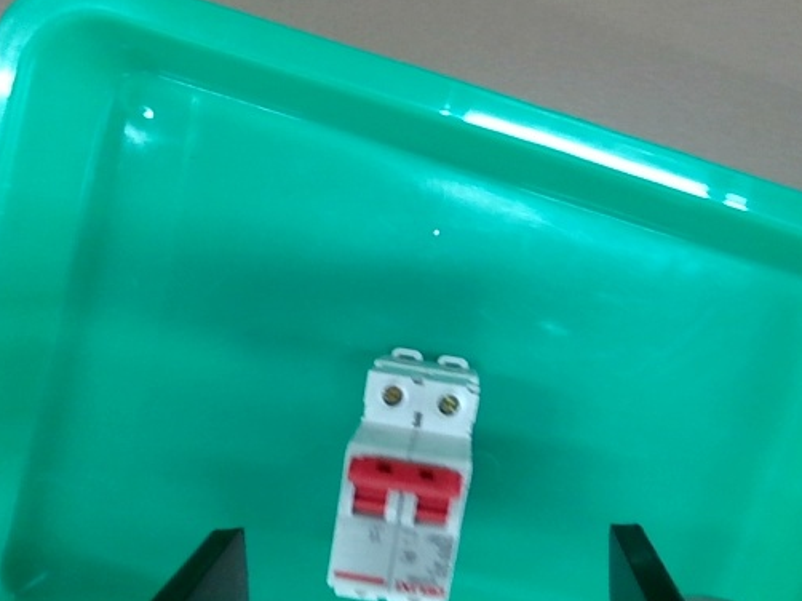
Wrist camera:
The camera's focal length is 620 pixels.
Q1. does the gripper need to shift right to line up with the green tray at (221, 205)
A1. No

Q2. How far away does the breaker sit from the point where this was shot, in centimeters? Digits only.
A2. 17.0

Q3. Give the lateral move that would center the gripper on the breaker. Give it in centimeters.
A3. 0.6 left

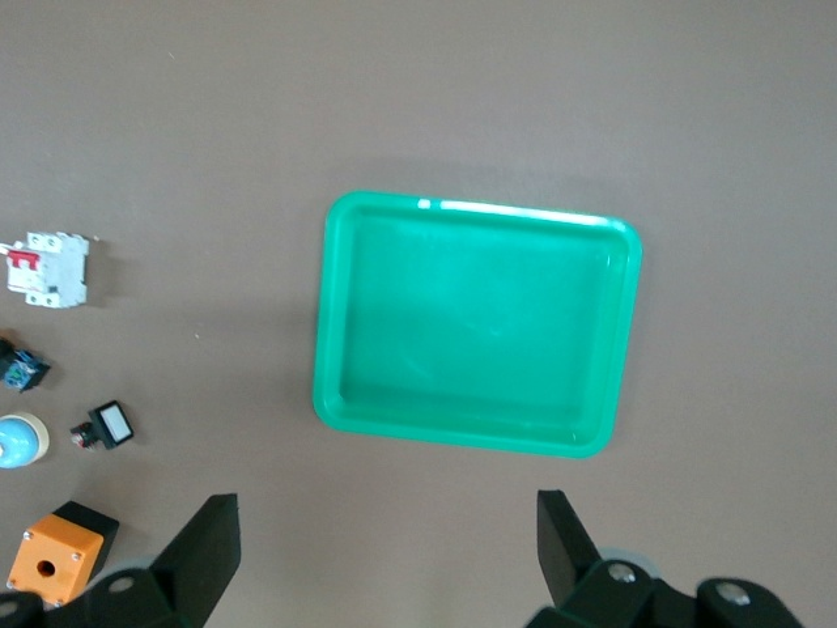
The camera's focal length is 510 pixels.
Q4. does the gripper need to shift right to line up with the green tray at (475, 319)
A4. Yes

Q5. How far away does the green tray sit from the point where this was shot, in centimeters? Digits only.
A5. 56.7

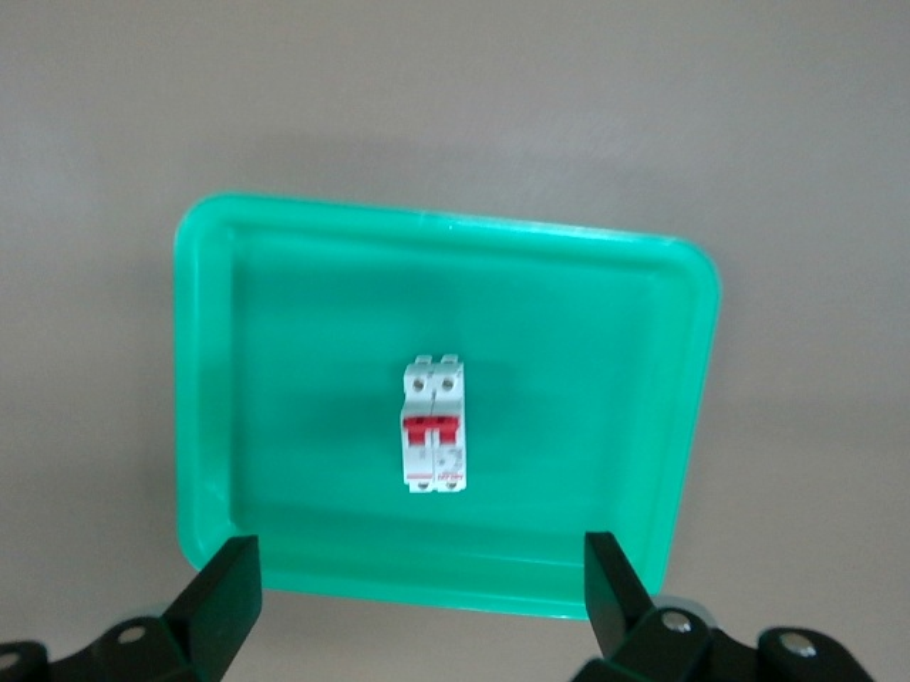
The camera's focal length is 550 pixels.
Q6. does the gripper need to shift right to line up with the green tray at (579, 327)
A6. Yes

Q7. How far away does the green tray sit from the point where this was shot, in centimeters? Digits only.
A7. 36.2

